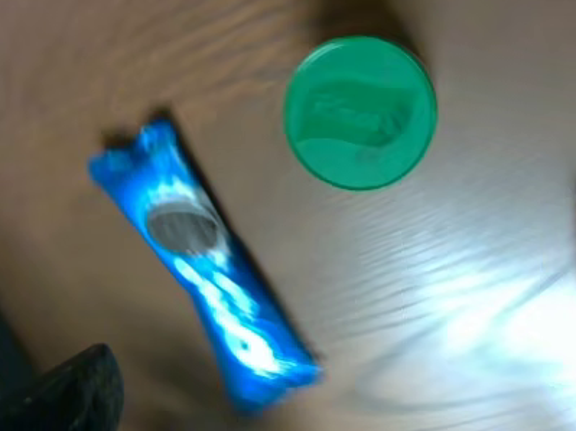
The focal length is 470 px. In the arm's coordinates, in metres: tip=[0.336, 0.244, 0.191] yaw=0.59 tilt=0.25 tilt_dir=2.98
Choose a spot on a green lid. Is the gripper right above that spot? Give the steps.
Green lid: at (363, 111)
Where the gripper would land: (412, 180)
Error right in the image ≈ -0.017 m
Error up in the image ≈ 0.046 m
Image right, in the arm's axes = (cos(yaw), sin(yaw)) = (cos(0.59), sin(0.59)) = (0.831, 0.556)
Image up, in the arm's axes = (-sin(yaw), cos(yaw)) = (-0.556, 0.831)
Move = error right × image right + error up × image up = -0.017 × (0.831, 0.556) + 0.046 × (-0.556, 0.831) = (-0.040, 0.029) m
Goal = tip + move = (0.336, 0.244) + (-0.040, 0.029) = (0.296, 0.273) m
Length of the move = √((-0.040)² + 0.029²) = 0.049 m
Lined up (within 0.02 m)? 0.049 ≥ 0.02, so no
